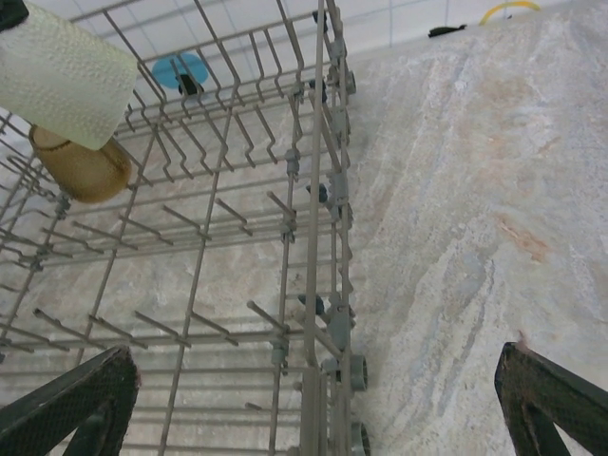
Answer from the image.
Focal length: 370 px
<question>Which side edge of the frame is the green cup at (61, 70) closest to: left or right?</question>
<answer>left</answer>
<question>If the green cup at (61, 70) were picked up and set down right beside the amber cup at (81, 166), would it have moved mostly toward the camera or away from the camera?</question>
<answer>away from the camera</answer>
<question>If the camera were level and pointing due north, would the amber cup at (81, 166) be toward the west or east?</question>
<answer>west</answer>
